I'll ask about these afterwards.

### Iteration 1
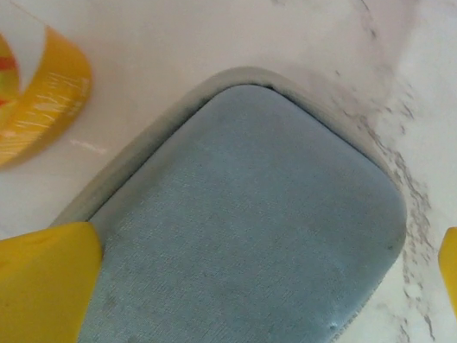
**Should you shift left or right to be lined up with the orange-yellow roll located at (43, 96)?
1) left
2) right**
1


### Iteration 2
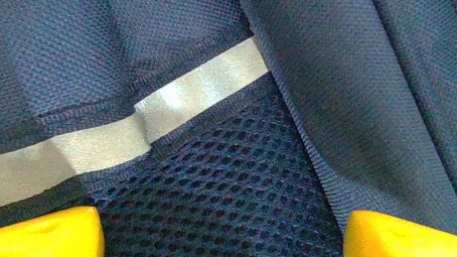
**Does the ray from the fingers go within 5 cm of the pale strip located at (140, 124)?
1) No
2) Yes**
2


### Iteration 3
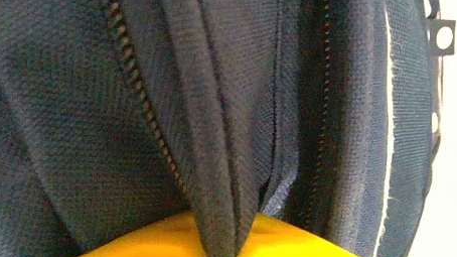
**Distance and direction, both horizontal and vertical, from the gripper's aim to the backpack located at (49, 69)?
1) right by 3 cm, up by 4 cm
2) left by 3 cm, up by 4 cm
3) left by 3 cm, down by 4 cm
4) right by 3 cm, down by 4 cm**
2


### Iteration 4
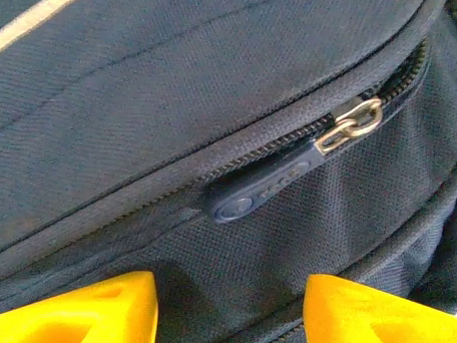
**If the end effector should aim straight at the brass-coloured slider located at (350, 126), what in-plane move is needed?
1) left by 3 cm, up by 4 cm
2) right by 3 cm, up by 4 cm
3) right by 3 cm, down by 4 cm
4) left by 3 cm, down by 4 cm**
2

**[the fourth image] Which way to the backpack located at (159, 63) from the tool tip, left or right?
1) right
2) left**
2

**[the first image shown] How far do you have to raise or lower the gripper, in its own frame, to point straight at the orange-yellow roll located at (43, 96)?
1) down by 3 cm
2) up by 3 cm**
2

